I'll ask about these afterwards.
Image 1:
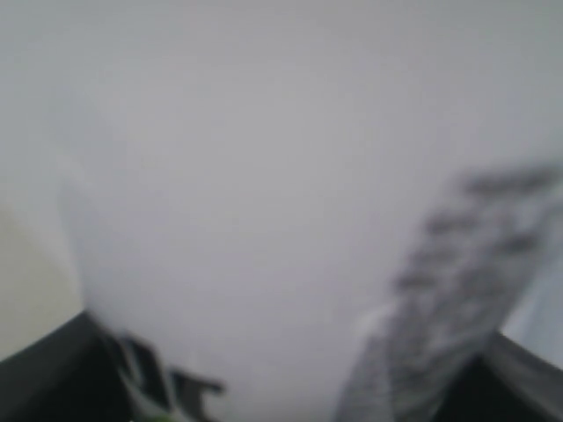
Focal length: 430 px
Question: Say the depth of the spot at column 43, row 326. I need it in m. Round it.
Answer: 0.17

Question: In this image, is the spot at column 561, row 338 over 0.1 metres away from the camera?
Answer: yes

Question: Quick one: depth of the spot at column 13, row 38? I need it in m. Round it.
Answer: 0.30

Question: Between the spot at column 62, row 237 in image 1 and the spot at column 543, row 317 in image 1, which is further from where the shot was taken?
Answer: spot at column 62, row 237 in image 1

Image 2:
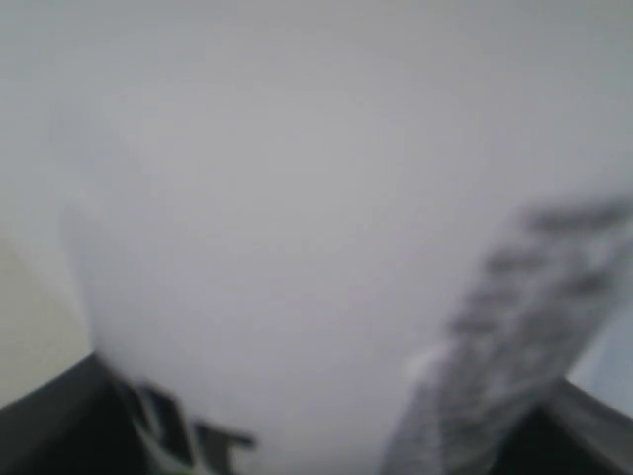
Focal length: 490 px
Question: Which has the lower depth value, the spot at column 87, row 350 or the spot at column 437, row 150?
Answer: spot at column 87, row 350

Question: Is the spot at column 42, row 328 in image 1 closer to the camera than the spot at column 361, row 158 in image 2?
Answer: yes

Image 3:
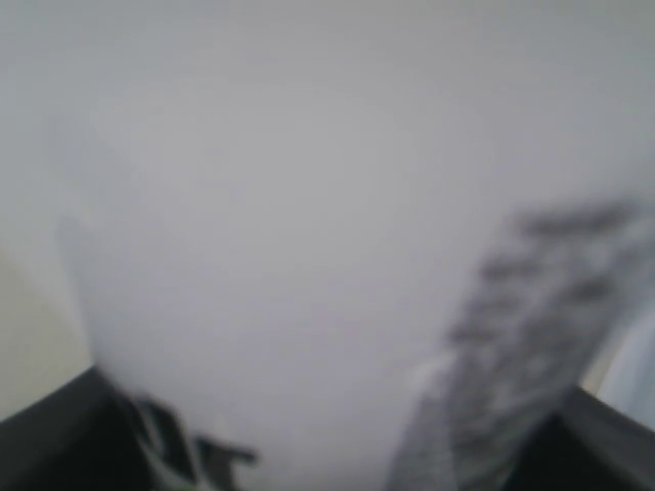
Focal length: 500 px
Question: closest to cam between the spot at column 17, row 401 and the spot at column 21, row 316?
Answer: spot at column 17, row 401

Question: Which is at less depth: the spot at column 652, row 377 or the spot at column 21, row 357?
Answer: spot at column 652, row 377

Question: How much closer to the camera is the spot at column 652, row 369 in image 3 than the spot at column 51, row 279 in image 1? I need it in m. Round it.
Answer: 0.04

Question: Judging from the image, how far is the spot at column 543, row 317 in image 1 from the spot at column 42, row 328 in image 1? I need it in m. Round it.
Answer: 0.19

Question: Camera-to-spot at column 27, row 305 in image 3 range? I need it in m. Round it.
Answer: 0.20

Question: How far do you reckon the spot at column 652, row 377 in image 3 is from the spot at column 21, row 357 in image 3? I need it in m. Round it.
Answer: 0.20

